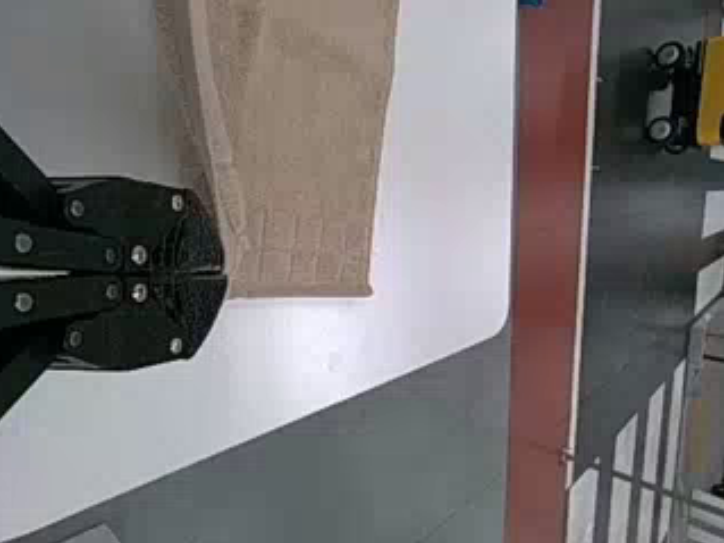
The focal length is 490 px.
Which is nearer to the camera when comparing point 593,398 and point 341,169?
point 341,169

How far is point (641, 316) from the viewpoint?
13.299 feet

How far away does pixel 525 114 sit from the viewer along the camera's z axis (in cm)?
226.0

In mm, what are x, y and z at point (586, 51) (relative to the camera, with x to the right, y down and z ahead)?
(1267, -1243, 2690)

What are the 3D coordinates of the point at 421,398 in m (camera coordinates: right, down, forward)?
(0.232, 0.496, 1.916)

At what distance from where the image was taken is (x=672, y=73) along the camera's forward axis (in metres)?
3.611

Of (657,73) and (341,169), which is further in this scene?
(657,73)

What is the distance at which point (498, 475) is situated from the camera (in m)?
2.455

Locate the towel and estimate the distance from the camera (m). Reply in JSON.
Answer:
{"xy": [312, 146], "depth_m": 0.423}

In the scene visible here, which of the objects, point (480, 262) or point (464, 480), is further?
point (464, 480)

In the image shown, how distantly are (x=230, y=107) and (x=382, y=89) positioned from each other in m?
0.157

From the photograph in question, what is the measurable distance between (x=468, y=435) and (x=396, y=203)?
193.7cm

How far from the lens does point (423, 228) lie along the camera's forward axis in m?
0.533

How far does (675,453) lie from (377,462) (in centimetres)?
553.0

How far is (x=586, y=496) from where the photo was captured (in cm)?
350.9

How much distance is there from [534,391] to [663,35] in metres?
3.090

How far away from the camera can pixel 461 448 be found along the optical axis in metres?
2.170

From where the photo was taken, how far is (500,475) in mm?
2468
